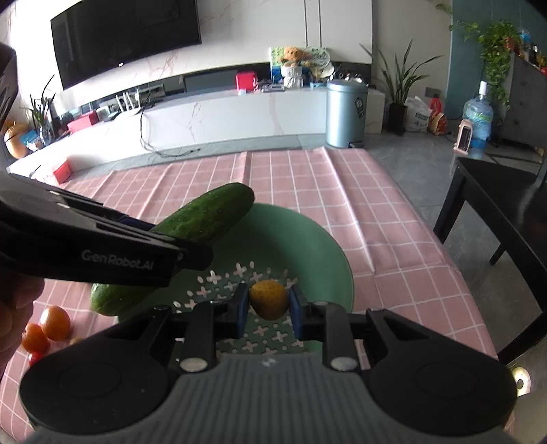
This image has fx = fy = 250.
Is the point at <434, 111> or is the point at <428, 179> the farther one from the camera? Answer: Farther: the point at <434, 111>
What's the depth of the point at <363, 235> in this frame? Answer: Approximately 33 cm.
Between the point at <313, 69> and the point at <288, 186>, what's the distance? Answer: roughly 151 cm
farther from camera: the point at <288, 186> than the point at <383, 256>? (Y/N) Answer: Y.
Quick one: depth of the point at <313, 69>? Answer: Roughly 150 cm.
what's the real distance the point at <383, 256> to the point at <434, 111> Answer: roughly 203 cm
Is the point at <159, 97> less than 300 cm out from the lens? (Y/N) Answer: Y.
Please compute the straight-line distance between the point at <363, 235> and the point at <159, 97>. Answer: Close to 190 cm.
